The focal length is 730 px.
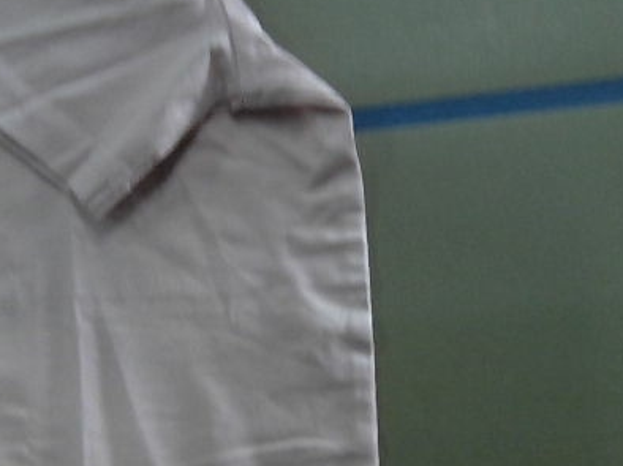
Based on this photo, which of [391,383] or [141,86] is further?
[141,86]

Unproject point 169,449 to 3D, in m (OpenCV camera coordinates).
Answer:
(-0.054, 0.083, 0.274)

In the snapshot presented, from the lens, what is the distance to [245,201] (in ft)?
0.943

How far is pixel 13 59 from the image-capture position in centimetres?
30.3

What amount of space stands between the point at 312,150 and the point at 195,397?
0.106m

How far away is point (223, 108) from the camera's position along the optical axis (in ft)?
0.966

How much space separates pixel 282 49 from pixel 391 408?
14.7 centimetres

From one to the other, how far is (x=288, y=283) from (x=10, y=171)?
0.407 feet

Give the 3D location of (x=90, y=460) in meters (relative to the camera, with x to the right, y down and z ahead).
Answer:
(-0.085, 0.088, 0.275)

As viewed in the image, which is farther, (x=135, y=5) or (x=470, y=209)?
(x=135, y=5)

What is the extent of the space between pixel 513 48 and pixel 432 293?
0.099 metres

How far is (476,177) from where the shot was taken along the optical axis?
0.922 ft

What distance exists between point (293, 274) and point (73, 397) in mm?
99

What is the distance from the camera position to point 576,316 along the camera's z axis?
10.61 inches

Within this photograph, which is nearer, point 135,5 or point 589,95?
point 589,95

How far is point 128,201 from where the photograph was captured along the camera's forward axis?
291 mm

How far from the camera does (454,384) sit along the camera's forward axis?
27.0 cm

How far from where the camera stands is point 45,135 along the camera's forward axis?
0.296 metres

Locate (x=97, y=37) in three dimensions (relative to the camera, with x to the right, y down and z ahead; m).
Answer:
(-0.088, -0.080, 0.302)

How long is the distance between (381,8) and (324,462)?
0.177 meters

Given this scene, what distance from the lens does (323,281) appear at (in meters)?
0.279
